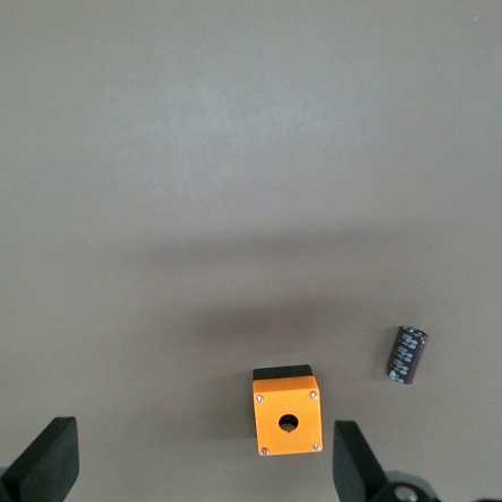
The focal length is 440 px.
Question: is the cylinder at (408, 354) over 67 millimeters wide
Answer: No.

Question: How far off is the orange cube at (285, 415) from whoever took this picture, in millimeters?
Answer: Approximately 497 millimeters.

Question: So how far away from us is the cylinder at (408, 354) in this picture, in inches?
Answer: Estimated at 19.6 inches.

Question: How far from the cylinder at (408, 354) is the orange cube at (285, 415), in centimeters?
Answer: My estimate is 15.7 centimeters.

